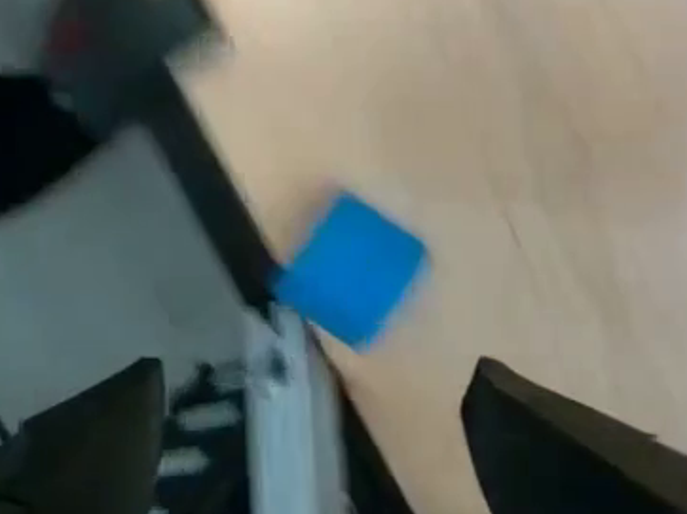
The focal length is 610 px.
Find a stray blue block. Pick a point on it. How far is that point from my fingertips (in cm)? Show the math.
Where the fingertips would meet: at (322, 378), depth ≈ 10.9 cm
Stray blue block: at (350, 268), depth ≈ 16.8 cm
Ahead = object depth − fingertip depth = 16.8 − 10.9 = 5.9 cm
Right of the fingertips ≈ 1.3 cm
Down from the fingertips ≈ -2.0 cm
Distance = √(ahead² + right² + down²) = √(5.9² + 1.3² + (-2.0)²) = 6.4 cm
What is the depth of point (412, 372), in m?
0.189
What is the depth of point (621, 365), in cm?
16.0
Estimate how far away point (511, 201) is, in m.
0.153
